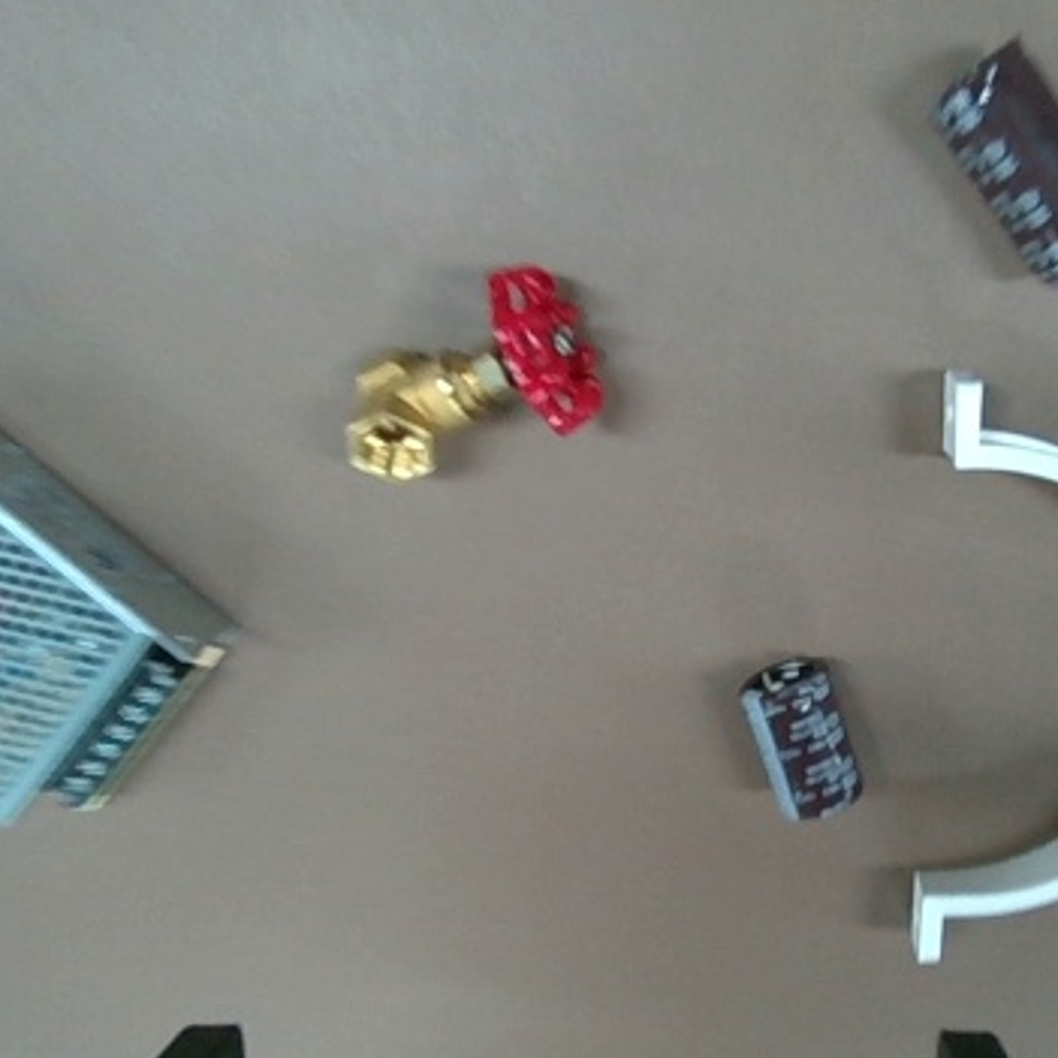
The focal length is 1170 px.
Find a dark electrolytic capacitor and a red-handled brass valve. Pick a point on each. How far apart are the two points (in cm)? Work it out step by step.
Dark electrolytic capacitor: pixel (1005, 125), depth ≈ 31.8 cm
Red-handled brass valve: pixel (417, 396), depth ≈ 34.8 cm
Gap in the image plane ≈ 18.0 cm
Depth gap = 34.8 − 31.8 = 3.0 cm
Distance = √(gap in the image plane² + depth gap²) = √(18.0² + 3.0²) = 18.2 cm
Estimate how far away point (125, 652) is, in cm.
38.2
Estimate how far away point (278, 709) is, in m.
0.417
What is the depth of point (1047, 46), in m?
0.334
